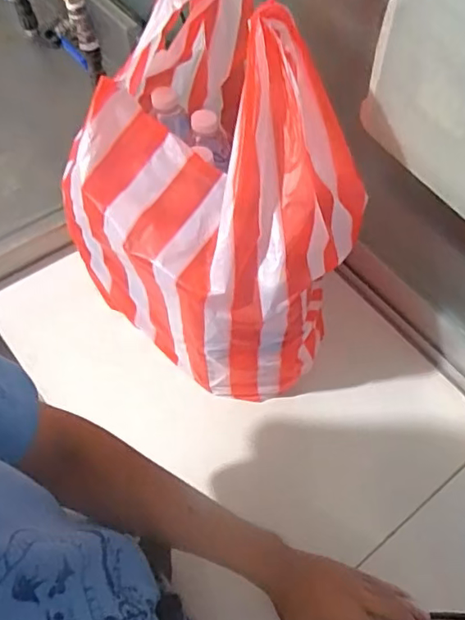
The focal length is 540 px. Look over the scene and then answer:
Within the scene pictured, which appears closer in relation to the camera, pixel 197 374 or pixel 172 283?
pixel 172 283

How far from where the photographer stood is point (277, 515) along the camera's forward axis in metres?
0.611

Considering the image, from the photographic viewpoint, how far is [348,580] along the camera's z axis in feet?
1.691

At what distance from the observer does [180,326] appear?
59.2 cm

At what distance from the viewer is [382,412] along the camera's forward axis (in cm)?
65.2

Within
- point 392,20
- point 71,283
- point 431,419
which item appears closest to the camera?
point 392,20

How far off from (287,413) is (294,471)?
0.076 m

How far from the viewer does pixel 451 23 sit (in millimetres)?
469

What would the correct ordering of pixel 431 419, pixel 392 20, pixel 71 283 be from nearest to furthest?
pixel 392 20 < pixel 431 419 < pixel 71 283

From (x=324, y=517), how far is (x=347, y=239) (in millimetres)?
322

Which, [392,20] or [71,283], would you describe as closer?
[392,20]

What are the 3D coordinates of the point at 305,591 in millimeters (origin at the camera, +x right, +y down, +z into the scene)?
(71, 270, 490)

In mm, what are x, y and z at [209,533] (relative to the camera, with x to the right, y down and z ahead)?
(-18, 205, 480)

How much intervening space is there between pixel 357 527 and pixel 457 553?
0.138m

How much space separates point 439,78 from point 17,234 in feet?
1.913

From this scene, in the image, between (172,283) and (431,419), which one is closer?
(172,283)

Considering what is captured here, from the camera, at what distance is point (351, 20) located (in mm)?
824

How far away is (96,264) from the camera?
66.0 centimetres

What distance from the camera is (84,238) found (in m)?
0.637

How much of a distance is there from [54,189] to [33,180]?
0.047 m

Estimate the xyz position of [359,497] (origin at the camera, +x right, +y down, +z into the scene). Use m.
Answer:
(0.151, 0.222, 0.602)

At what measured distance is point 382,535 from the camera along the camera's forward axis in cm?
57.7

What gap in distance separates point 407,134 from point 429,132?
1.22 inches
